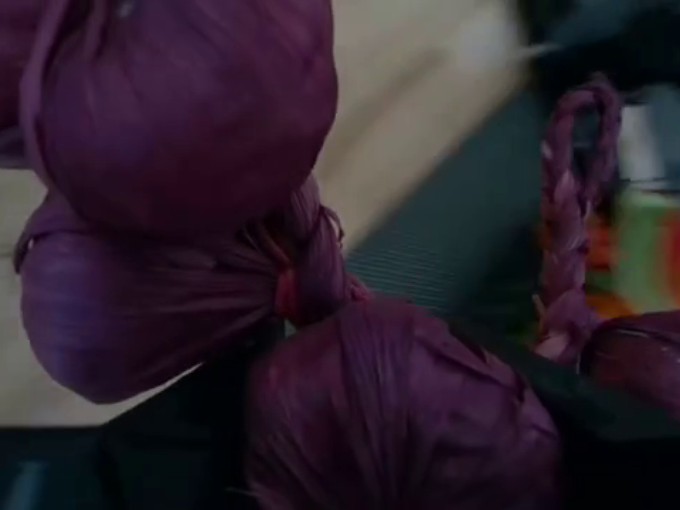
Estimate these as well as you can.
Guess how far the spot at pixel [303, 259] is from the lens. 9.5 cm
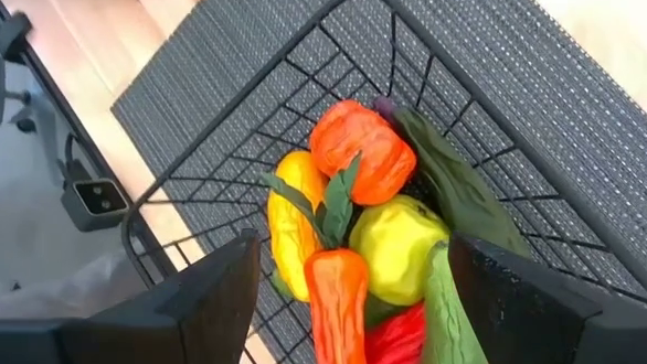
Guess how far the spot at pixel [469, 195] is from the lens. 22.6 cm
